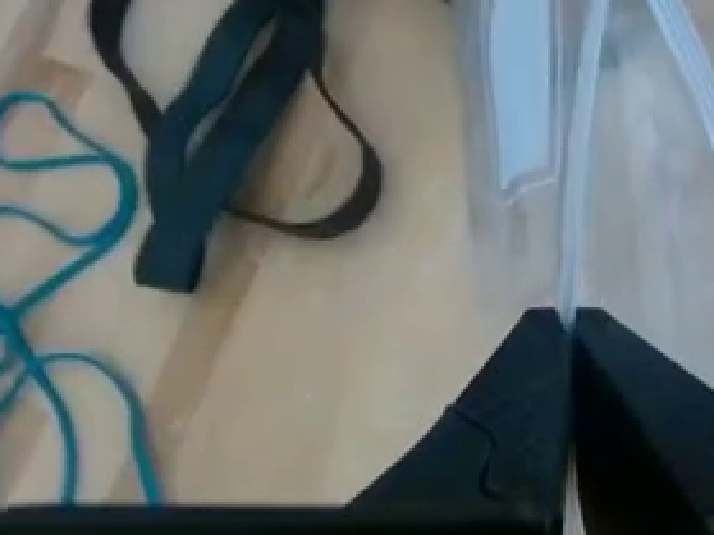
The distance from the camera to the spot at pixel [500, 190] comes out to 21.9 cm.
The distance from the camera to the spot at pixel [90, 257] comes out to 26.6 cm.
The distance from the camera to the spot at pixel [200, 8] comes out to 27.7 cm.
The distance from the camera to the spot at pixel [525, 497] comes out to 5.9 cm.
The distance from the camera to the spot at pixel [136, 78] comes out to 27.8 cm.
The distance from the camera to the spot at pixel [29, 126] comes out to 29.0 cm.
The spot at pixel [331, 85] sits 25.2 cm from the camera.
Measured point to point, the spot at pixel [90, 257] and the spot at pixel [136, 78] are 6.1 cm apart.
